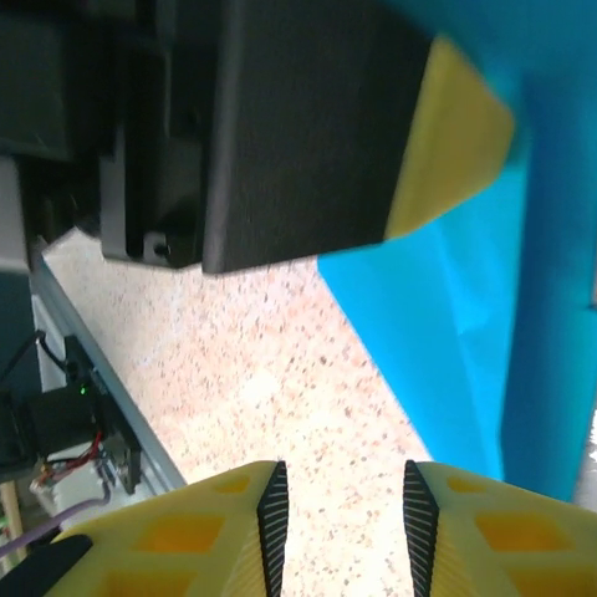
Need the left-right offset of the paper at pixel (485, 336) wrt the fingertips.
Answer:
right by 4.2 centimeters
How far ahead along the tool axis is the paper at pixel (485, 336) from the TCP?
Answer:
5.8 centimeters
